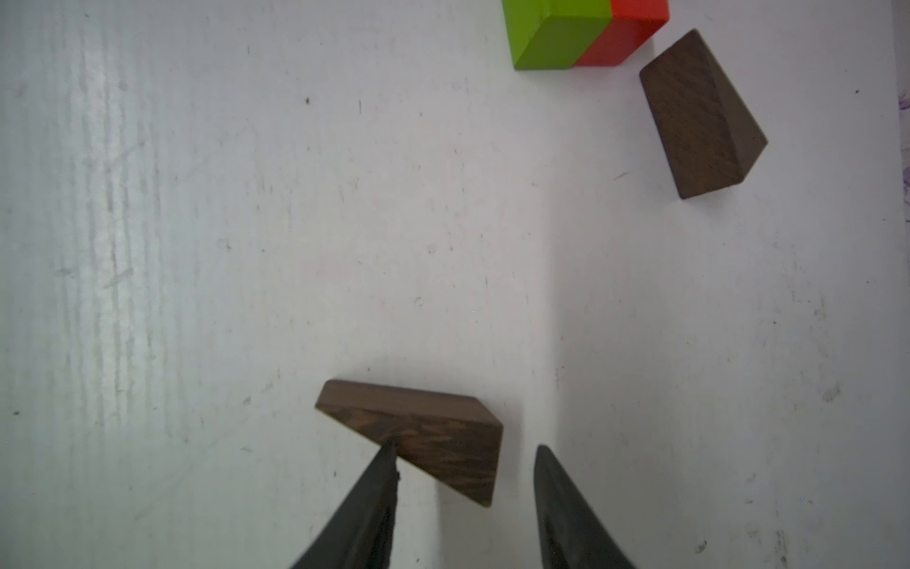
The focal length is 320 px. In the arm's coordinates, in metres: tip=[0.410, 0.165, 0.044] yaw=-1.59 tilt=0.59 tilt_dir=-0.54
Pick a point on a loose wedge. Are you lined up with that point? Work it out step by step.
Loose wedge: pixel (424, 434)
Spot straight below the gripper: (453, 453)
Gap right in the image ≈ -0.009 m
Gap up in the image ≈ 0.007 m
Image right, in the arm's axes = (cos(yaw), sin(yaw)) = (cos(-1.59), sin(-1.59)) = (-0.019, -1.000)
Image up, in the arm's axes = (-sin(yaw), cos(yaw)) = (1.000, -0.019)
Move = gap right · image right + gap up · image up = -0.009 · (-0.019, -1.000) + 0.007 · (1.000, -0.019) = (0.007, 0.009) m
Goal = tip + move = (0.410, 0.165) + (0.007, 0.009) = (0.417, 0.174) m
Length of the move = √(0.007² + 0.009²) = 0.011 m
Lined up (within 0.02 m)? 0.011 < 0.02, so yes
